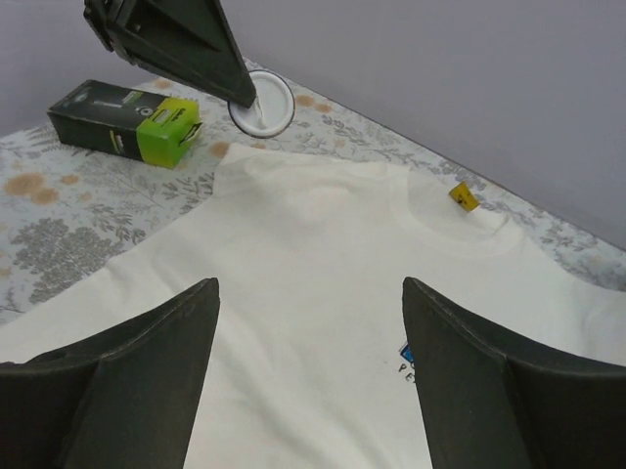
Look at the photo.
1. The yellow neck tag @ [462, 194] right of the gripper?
yes
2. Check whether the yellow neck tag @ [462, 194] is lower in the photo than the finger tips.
no
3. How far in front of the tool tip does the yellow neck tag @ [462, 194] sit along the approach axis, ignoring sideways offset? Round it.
12 inches
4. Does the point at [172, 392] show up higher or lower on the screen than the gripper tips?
lower
